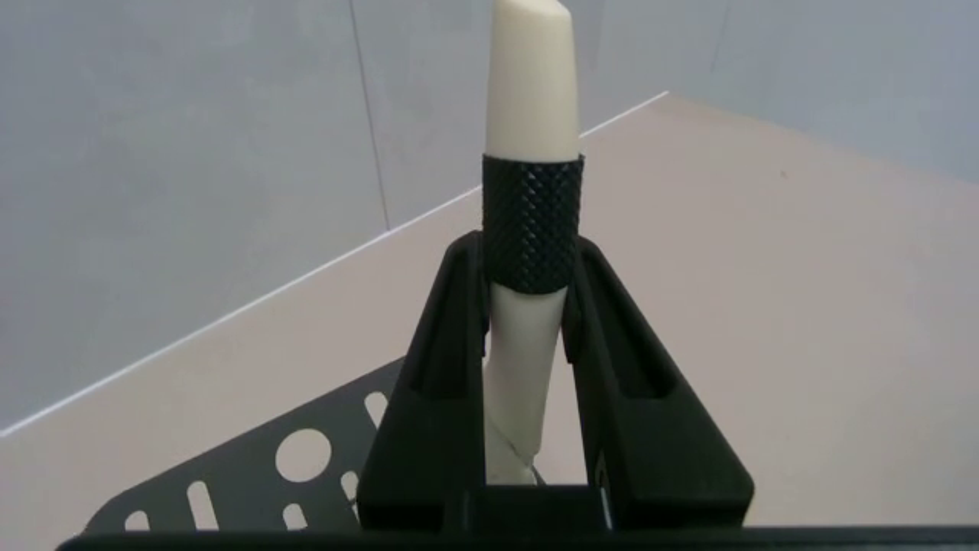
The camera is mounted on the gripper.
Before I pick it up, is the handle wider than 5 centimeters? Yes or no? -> no
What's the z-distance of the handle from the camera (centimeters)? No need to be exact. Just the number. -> 10
